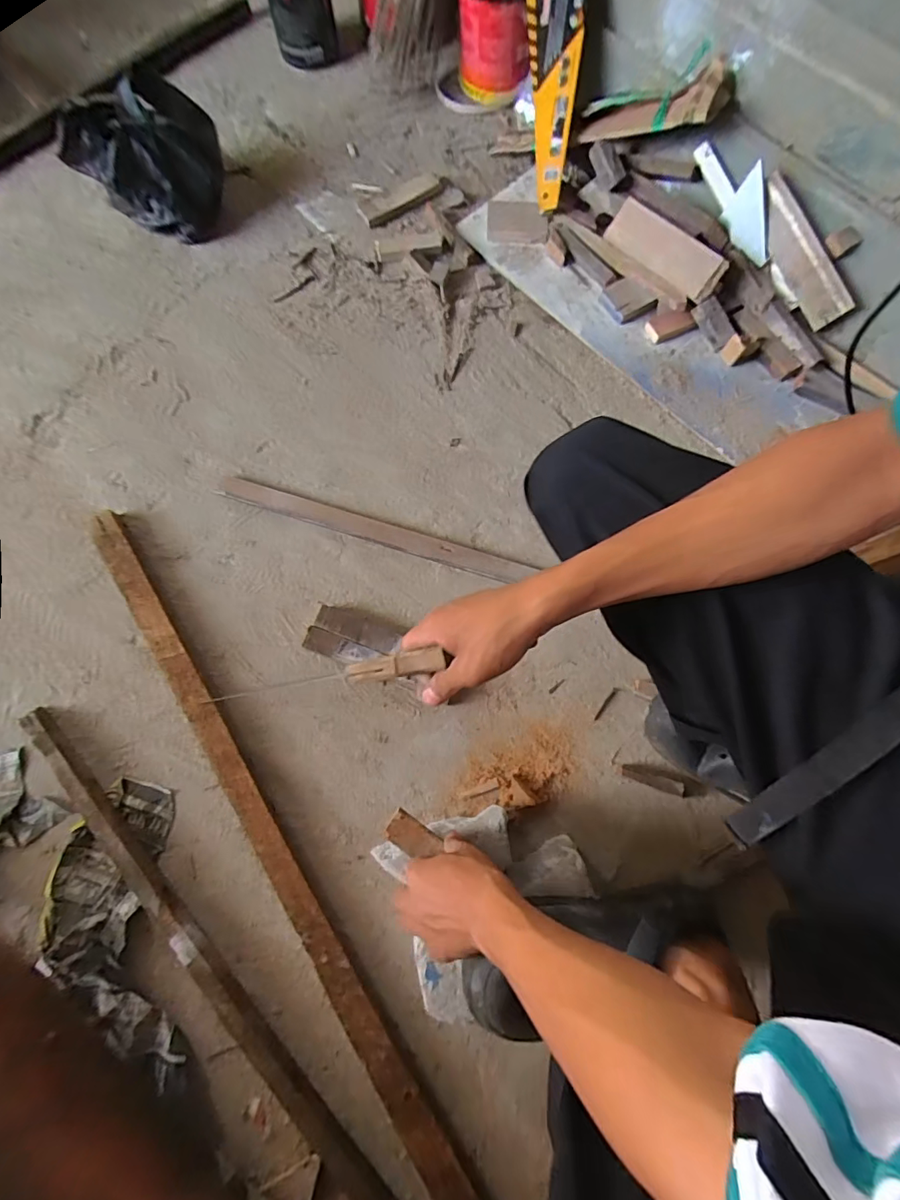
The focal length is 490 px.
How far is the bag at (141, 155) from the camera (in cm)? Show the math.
Edge pixels: (71, 102), (217, 231)
True size ≈ 29.5 cm
Size in pixels = √((217 − 71)² + (231 − 102)²) = 195 px
Depth = focal length × true size / size in pixels = 490 × 29.5 / 195 = 74.1 cm
